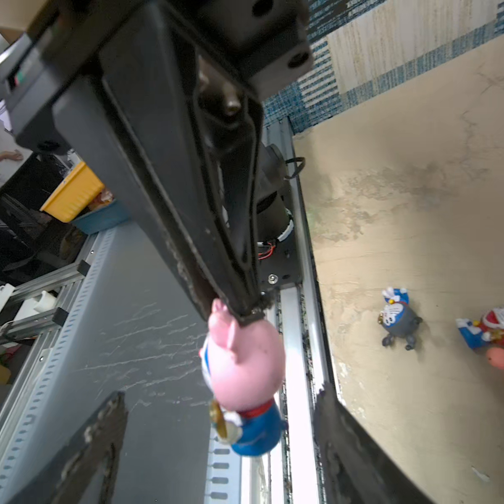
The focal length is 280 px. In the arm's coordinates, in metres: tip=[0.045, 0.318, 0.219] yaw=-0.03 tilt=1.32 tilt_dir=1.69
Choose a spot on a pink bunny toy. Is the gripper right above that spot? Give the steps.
Pink bunny toy: at (242, 354)
Going straight down, the gripper lands at: (217, 410)
Offset right in the picture ≈ 0.017 m
Offset up in the picture ≈ 0.009 m
Picture right, in the arm's axes = (cos(yaw), sin(yaw)) = (cos(-0.03), sin(-0.03)) = (1.000, -0.030)
Picture up, in the arm's axes = (-sin(yaw), cos(yaw)) = (0.030, 1.000)
Move = offset right · picture right + offset up · picture up = 0.017 · (1.000, -0.030) + 0.009 · (0.030, 1.000) = (0.017, 0.008) m
New position = tip + move = (0.045, 0.318) + (0.017, 0.008) = (0.062, 0.326) m
Distance to move = √(0.017² + 0.008²) = 0.019 m
Lined up (within 0.02 m)? 0.019 < 0.02, so yes
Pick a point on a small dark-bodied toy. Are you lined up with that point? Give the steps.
Small dark-bodied toy: at (399, 319)
Going straight down, the gripper lands at: (217, 410)
Offset right in the picture ≈ 0.087 m
Offset up in the picture ≈ 0.107 m
Picture right, in the arm's axes = (cos(yaw), sin(yaw)) = (cos(-0.03), sin(-0.03)) = (1.000, -0.030)
Picture up, in the arm's axes = (-sin(yaw), cos(yaw)) = (0.030, 1.000)
Move = offset right · picture right + offset up · picture up = 0.087 · (1.000, -0.030) + 0.107 · (0.030, 1.000) = (0.090, 0.104) m
New position = tip + move = (0.045, 0.318) + (0.090, 0.104) = (0.135, 0.422) m
Distance to move = √(0.090² + 0.104²) = 0.138 m
Lined up (within 0.02 m)? 0.138 ≥ 0.02, so no
